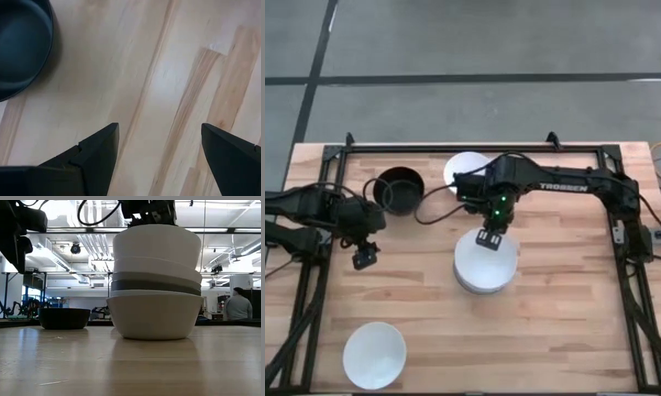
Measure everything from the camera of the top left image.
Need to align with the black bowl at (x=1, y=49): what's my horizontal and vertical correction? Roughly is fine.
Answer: left: 8 inches, up: 2 inches
